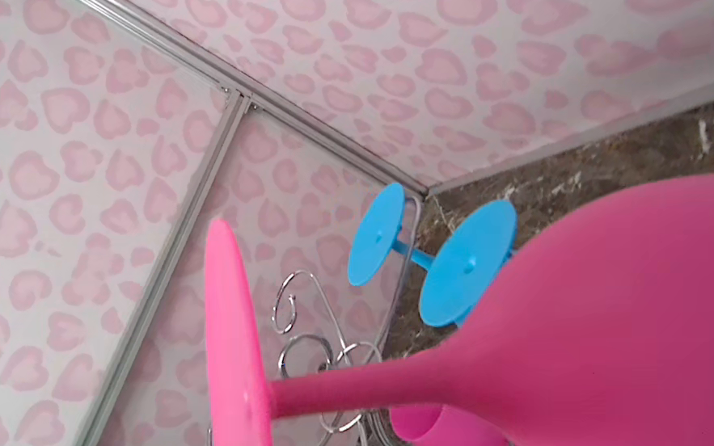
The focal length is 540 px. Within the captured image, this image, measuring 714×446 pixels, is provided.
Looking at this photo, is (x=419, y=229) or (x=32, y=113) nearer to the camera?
(x=32, y=113)

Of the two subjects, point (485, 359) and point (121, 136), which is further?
point (121, 136)

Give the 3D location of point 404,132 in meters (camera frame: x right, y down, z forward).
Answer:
(0.074, -0.146, 0.946)

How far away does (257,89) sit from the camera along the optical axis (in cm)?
94.2

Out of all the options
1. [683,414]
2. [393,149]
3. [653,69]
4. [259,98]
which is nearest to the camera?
[683,414]

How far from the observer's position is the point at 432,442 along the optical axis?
526 millimetres

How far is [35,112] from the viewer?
0.778m

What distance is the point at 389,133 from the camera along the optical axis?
0.963m

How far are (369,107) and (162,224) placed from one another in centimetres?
38.7

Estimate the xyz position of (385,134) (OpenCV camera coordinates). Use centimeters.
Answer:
(4.3, -14.8, 97.1)

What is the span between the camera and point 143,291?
82.7 centimetres

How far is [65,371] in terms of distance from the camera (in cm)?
75.8

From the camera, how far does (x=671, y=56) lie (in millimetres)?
648

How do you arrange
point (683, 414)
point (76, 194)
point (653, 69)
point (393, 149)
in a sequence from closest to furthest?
point (683, 414), point (653, 69), point (76, 194), point (393, 149)

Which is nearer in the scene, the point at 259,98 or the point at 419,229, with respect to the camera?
the point at 259,98

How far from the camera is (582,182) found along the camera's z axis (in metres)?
0.742

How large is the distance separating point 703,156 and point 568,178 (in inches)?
6.55

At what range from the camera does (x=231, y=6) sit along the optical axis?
0.790m

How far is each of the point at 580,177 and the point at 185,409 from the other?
646mm

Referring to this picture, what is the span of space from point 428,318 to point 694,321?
19.3cm

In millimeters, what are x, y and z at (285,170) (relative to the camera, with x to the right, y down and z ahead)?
(-135, -92, 983)

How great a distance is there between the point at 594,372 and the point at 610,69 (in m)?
0.646

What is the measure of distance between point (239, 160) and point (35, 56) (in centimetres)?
37.2
